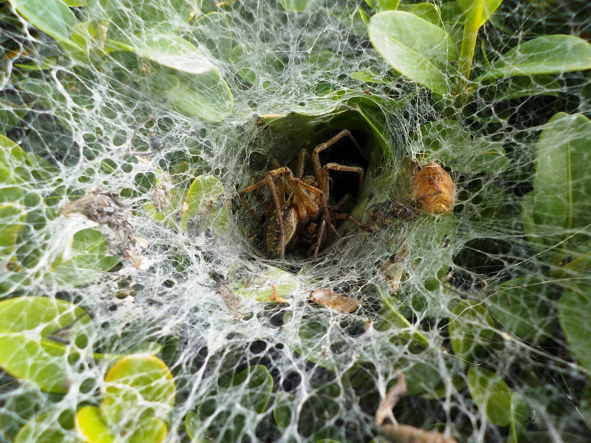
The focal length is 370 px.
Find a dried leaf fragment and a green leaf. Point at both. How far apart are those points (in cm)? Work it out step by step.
Dried leaf fragment: pixel (335, 301), depth ≈ 7.7 cm
Green leaf: pixel (172, 53), depth ≈ 7.7 cm
Difference in the image plane ≈ 6.2 cm
Depth difference = 7.7 − 7.7 = 0.0 cm
Total distance = √(difference in the image plane² + depth difference²) = √(6.2² + 0.0²) = 6.2 cm
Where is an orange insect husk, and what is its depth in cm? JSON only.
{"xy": [434, 189], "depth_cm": 7.7}
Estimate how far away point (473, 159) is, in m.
0.074
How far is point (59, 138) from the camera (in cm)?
7.8
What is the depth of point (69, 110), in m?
0.078
